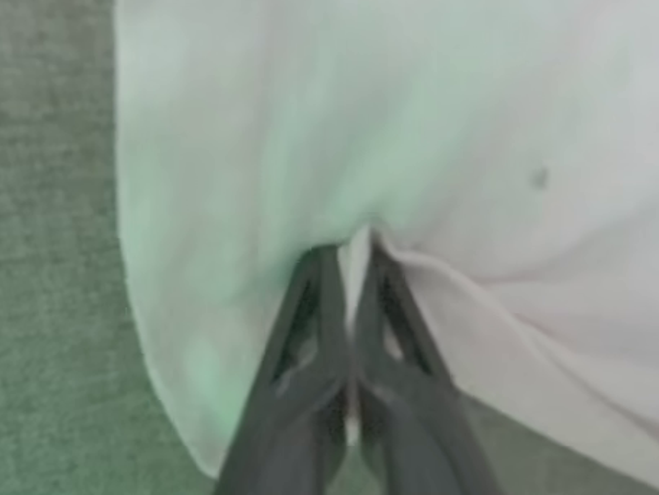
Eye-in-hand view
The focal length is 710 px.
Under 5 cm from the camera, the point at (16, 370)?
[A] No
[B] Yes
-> A
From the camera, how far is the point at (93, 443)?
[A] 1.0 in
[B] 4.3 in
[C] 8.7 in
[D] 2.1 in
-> B
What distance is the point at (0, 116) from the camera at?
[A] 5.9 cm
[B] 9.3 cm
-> B
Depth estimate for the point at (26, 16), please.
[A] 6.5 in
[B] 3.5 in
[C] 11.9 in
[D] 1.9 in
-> B
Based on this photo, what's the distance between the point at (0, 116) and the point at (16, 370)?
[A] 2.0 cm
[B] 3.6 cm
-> B
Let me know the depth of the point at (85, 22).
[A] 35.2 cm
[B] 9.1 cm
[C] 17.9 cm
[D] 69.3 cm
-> B
